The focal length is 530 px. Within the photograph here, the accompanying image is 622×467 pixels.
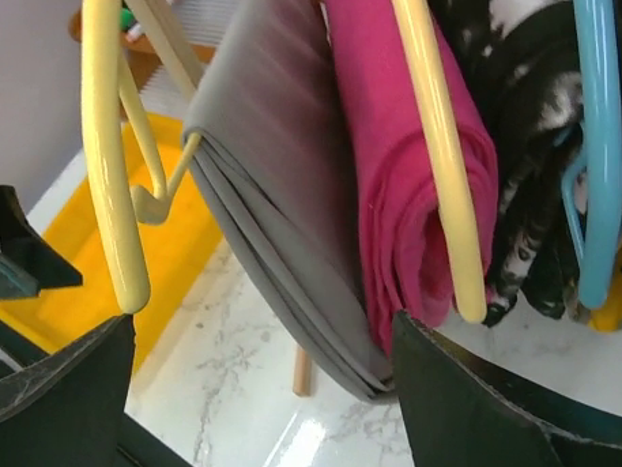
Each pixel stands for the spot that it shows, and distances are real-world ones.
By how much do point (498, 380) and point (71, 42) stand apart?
3.181 feet

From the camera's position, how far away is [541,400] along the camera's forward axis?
89mm

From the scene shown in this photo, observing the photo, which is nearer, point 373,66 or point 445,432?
point 445,432

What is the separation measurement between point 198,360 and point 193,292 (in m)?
0.10

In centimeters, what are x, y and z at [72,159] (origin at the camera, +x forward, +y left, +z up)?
(91.1, 42.1, 13.0)

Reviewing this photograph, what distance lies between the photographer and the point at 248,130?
0.771 ft

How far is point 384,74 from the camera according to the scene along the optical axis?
0.792 feet

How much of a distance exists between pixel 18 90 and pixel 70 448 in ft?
2.94

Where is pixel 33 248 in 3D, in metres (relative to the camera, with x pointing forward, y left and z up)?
(0.477, 0.260, -0.014)

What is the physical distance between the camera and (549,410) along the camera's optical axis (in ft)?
0.28

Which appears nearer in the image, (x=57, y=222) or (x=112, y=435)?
(x=112, y=435)

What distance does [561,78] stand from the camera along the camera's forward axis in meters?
0.23

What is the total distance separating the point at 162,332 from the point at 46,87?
1.617 feet

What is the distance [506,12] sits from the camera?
240 mm

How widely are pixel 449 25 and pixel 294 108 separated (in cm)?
8.9

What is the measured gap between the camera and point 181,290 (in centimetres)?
68.6

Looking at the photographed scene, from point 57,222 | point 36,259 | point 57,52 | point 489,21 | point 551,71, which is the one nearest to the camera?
point 551,71

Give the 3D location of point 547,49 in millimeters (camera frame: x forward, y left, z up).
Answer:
(228, -97, 75)

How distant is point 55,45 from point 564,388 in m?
0.88

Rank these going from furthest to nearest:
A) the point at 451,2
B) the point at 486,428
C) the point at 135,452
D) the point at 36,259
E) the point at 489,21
the point at 135,452, the point at 36,259, the point at 451,2, the point at 489,21, the point at 486,428

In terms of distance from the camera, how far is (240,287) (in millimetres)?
683

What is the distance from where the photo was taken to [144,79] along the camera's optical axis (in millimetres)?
952

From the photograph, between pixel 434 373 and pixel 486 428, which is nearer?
pixel 486 428
